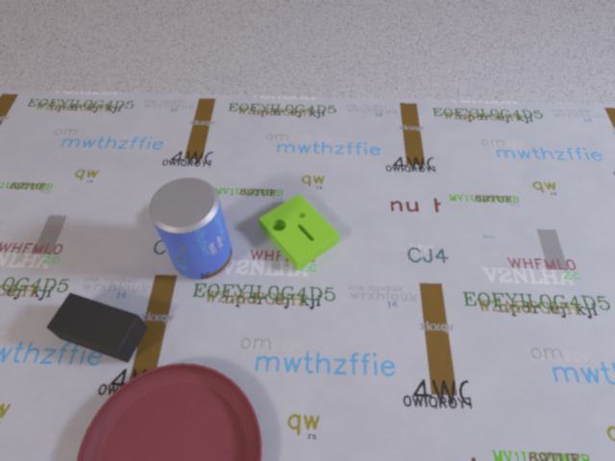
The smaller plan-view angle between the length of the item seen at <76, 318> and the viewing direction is 71 deg.
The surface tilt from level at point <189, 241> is 90 deg.
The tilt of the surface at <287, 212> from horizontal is 0 deg.
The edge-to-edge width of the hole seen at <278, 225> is 1.8 cm.
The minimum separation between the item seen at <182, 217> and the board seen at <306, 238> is 4.3 cm.
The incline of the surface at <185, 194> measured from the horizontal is 0 deg.
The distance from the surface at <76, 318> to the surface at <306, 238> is 27.0 cm.
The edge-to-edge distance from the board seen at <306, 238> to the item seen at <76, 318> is 17.8 cm.
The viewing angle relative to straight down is 34 deg.
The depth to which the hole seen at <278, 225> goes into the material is 1.5 cm.
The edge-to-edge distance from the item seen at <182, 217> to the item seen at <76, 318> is 7.1 cm.
